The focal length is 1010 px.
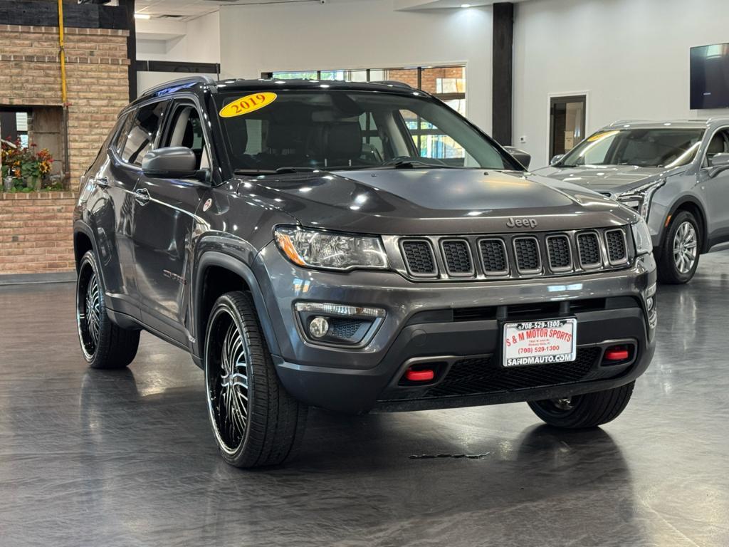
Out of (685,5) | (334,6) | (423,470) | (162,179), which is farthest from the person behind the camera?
(334,6)

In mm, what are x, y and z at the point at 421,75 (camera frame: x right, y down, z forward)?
(1251, -4367, 22219)

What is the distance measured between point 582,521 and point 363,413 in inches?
34.4

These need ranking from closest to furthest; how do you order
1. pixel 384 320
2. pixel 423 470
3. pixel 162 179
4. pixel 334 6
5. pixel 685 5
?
1. pixel 384 320
2. pixel 423 470
3. pixel 162 179
4. pixel 685 5
5. pixel 334 6

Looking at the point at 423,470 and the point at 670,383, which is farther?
the point at 670,383

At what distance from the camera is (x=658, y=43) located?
18.1 meters

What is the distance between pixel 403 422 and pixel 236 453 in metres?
1.11

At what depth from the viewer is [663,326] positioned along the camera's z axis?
7734 millimetres

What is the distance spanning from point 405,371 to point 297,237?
0.63 metres

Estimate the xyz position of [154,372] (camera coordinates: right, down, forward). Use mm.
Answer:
(-1312, 617, 6289)

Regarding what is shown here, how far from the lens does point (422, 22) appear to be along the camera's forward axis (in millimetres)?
21812

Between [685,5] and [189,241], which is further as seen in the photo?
[685,5]

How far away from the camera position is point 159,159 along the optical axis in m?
4.31

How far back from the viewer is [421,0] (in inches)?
822

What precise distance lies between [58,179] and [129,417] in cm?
864

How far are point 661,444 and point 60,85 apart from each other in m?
10.3

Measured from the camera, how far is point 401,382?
362 centimetres

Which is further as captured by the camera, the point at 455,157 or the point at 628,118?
the point at 628,118

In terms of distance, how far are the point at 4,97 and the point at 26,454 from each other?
29.6 ft

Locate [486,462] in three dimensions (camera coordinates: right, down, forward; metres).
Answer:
(0.52, 0.80, 4.24)

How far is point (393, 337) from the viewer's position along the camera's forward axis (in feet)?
11.5

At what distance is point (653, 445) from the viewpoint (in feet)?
14.8

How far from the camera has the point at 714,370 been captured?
241 inches
